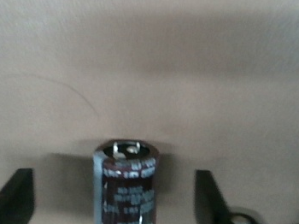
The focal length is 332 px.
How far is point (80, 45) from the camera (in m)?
0.161
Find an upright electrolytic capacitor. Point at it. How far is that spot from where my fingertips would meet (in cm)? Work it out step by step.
Where the fingertips would meet: at (113, 192), depth ~ 16.4 cm
Upright electrolytic capacitor: at (125, 199), depth ~ 14.1 cm
Ahead = object depth - fingertip depth = 14.1 - 16.4 = -2.3 cm
Right of the fingertips ~ 0.6 cm
Down from the fingertips ~ -0.6 cm
Straight-line distance = sqrt(ahead**2 + right**2 + down**2) = sqrt((-2.3)**2 + 0.6**2 + (-0.6)**2) = 2.5 cm
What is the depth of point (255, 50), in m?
0.158
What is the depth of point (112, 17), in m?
0.159
